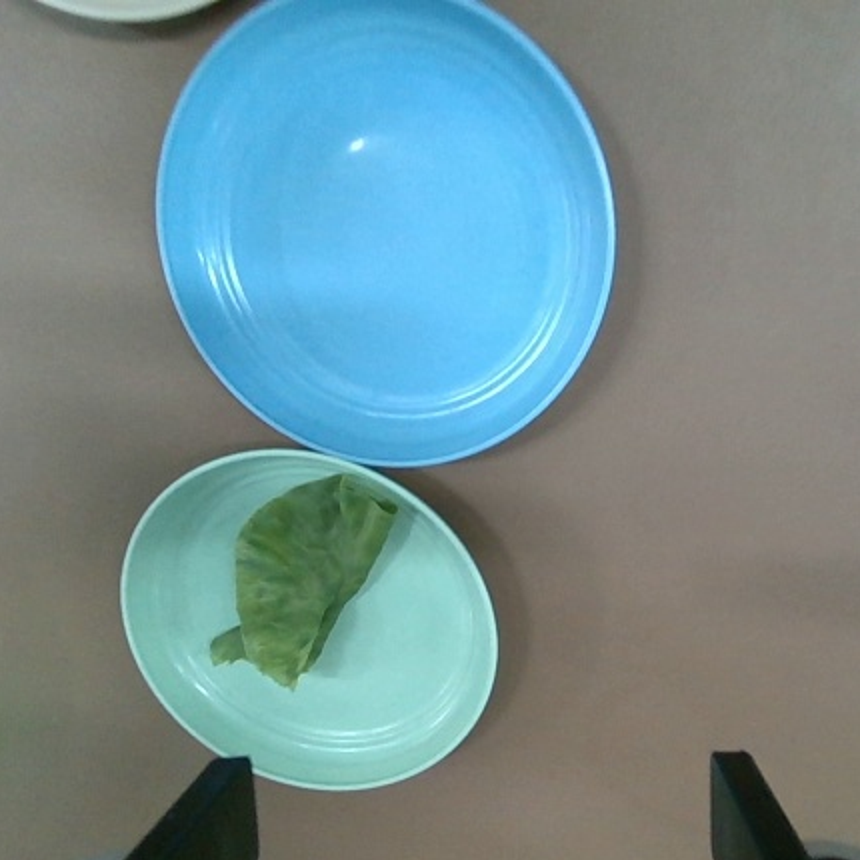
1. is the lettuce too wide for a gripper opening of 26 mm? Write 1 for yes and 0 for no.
1
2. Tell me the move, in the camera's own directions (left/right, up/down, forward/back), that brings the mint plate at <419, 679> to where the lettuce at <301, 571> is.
54 mm to the left, then 61 mm up, then 28 mm back
